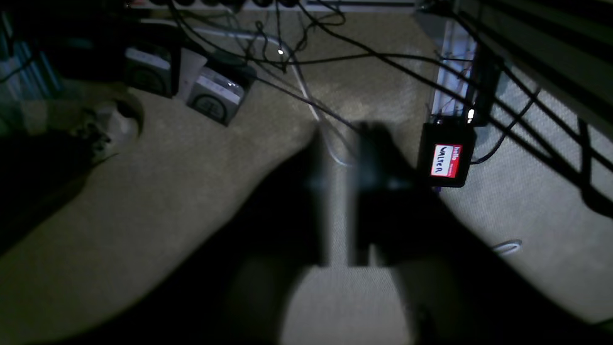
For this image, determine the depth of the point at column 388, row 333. ~1154 mm
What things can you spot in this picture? There are tangled cables, small box-shaped devices, a black box with a red and white label, and a blurry dark shape in the middle.
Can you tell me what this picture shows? It shows a dim view of a grayish-brown surface with dark cables and small devices around a blurry dark shape in the middle.
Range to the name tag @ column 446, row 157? ~648 mm
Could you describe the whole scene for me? The scene is dimly lit, with a plain grayish-brown surface crossed by loose black and pale cables. Small box-shaped devices sit toward the upper left, and a black box with a red and white label is on the right. A large, out-of-focus dark shape fills the lower middle of the view.
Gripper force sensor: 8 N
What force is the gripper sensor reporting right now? 8 N
